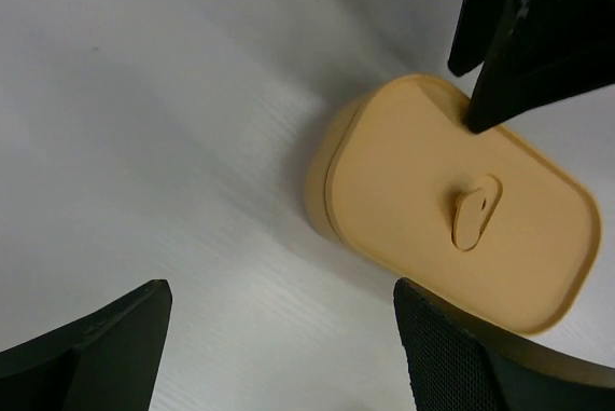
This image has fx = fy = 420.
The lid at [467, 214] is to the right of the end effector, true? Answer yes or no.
Yes.

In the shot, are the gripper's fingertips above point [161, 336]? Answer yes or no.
Yes.

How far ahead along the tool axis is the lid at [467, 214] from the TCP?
Roughly 3.2 in.

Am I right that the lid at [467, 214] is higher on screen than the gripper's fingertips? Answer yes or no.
Yes.

